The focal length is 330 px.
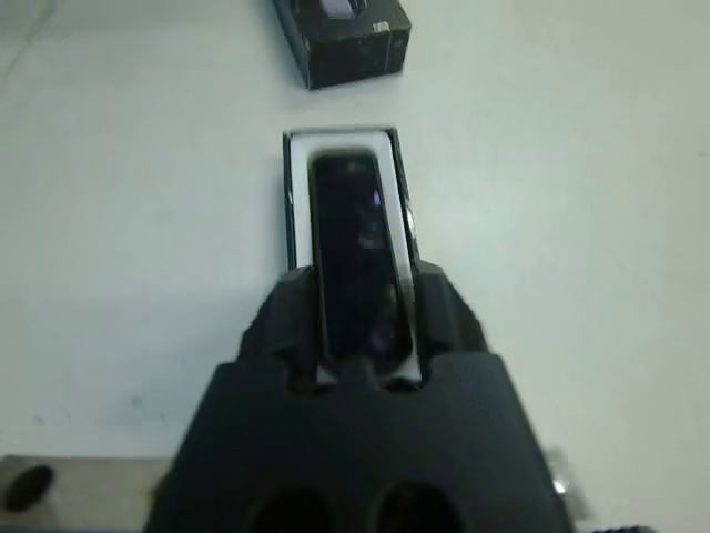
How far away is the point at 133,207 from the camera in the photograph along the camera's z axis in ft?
0.463

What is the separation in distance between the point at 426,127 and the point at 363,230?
0.277 ft

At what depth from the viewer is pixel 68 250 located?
0.437 feet

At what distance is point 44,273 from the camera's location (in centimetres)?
12.9

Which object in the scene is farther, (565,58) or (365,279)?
(565,58)

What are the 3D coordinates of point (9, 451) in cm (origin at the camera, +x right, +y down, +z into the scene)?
(-12.6, 5.9, 11.0)

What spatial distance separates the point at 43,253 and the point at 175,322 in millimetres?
64

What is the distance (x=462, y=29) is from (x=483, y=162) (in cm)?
9.3

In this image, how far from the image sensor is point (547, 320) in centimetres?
14.3

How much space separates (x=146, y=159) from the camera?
148mm

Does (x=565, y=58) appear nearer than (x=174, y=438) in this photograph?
No

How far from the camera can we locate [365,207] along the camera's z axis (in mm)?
123

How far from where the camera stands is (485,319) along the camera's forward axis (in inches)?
5.55

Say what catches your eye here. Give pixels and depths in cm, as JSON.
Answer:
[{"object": "box", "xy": [292, 200], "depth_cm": 12.4}, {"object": "lid", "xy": [345, 44], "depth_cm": 15.0}]

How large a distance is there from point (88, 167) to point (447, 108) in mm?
174

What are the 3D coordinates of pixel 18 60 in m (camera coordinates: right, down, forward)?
(-0.180, -0.116, 0.158)

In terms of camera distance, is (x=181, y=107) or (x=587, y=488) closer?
(x=587, y=488)

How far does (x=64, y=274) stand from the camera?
13.0 centimetres
